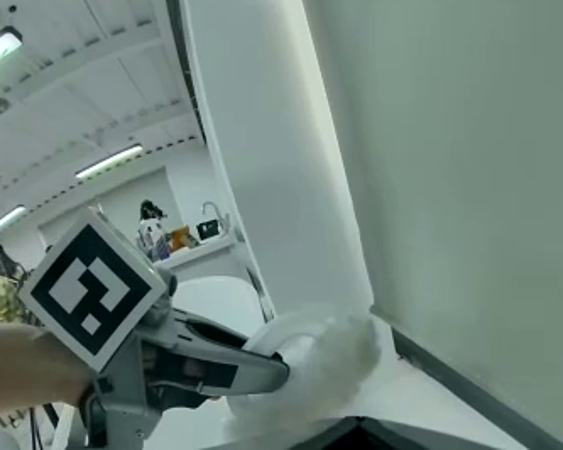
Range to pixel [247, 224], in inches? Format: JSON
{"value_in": 15.1}
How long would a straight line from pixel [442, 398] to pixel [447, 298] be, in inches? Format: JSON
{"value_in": 11.4}
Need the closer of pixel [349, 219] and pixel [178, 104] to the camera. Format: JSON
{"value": "pixel [349, 219]"}
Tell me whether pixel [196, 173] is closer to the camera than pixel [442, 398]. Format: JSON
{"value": false}
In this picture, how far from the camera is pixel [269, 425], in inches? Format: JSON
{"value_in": 6.8}
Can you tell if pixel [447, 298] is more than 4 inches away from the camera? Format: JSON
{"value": true}
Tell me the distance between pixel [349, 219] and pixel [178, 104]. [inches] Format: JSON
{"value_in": 170.7}
